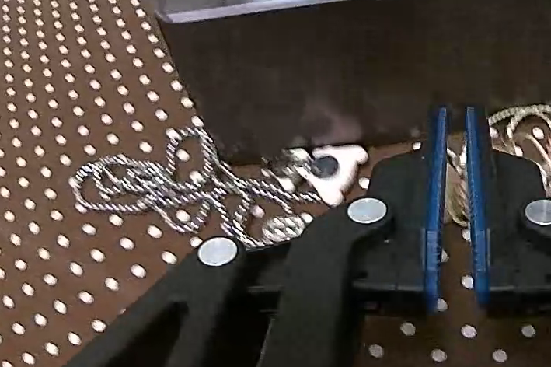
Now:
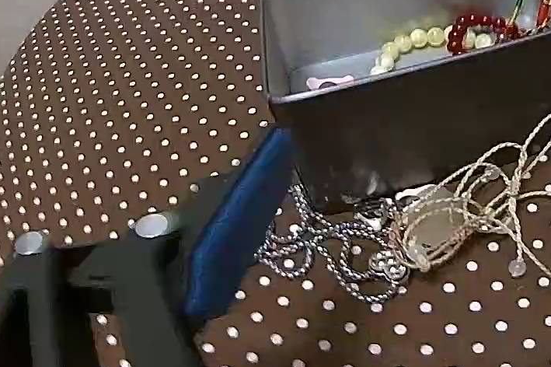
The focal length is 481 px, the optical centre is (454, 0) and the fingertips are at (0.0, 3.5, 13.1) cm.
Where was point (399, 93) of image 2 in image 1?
[321, 28]
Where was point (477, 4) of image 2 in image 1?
out of view
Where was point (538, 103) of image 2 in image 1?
[495, 63]
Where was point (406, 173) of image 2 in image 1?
[332, 127]
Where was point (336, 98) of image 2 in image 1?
[242, 24]
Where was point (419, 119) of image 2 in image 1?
[347, 64]
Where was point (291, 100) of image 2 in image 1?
[186, 21]
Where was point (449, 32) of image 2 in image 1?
out of view
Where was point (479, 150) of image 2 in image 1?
[420, 111]
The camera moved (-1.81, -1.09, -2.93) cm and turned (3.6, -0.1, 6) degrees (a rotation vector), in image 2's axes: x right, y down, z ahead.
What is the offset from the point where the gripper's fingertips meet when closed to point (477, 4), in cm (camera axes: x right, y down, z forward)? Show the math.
Match in image 1: out of view, so can't triangulate
Depth ≈ 26.0 cm
Right of the camera = (x − centre x) × depth / focal length = (477 − 454) × 26.0 / 481 = 1.2 cm
Down from the camera = (y − centre y) × depth / focal length = (4 − 0) × 26.0 / 481 = 0.2 cm
From the fingertips = (right, down, depth) − fingertips = (1.2, 0.2, 26.0) − (0.0, 3.5, 13.1) = (1.2, -3.3, 12.9) cm
Between the fingers? no
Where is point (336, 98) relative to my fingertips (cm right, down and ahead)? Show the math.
Match in image 1: (242, 24)
Lens distortion: too large to triangulate
Depth ≈ 14.1 cm
Right of the camera ≈ -3.6 cm
Down from the camera ≈ 3.0 cm
From the fingertips = (right, down, depth) − fingertips = (-3.6, 3.0, 14.1) − (0.0, 3.5, 13.1) = (-3.6, -0.5, 1.0) cm
Between the fingers? maybe
